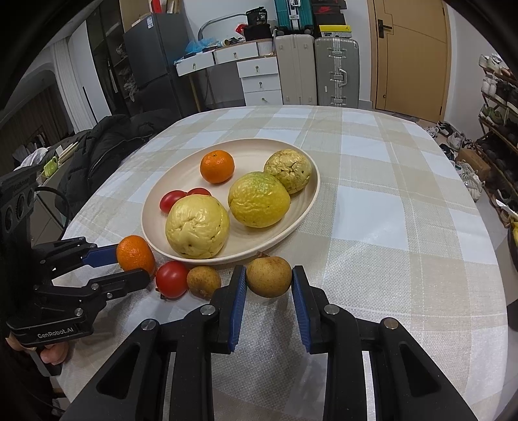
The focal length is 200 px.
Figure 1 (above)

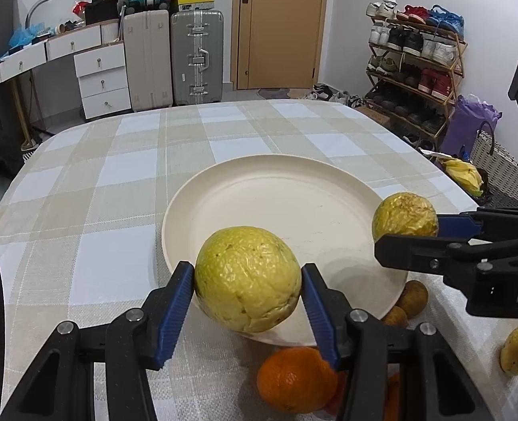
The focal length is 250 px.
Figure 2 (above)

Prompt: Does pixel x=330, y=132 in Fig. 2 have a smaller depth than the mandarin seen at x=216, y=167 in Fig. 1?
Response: No

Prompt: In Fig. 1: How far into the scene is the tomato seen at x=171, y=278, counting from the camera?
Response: 14.0 centimeters

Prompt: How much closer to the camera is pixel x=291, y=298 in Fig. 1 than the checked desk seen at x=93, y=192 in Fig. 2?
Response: 12.6 centimeters

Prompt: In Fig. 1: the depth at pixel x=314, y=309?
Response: 7.8 centimeters

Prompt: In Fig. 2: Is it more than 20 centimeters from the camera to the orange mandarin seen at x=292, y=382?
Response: No

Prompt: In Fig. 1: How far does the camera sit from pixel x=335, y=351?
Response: 5.4 centimeters

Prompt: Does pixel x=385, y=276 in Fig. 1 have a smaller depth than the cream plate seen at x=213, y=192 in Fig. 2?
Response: Yes

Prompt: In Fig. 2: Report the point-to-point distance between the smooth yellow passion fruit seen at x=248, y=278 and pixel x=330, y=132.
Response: 43.8 centimeters

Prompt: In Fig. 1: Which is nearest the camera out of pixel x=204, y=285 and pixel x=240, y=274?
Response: Pixel x=240, y=274

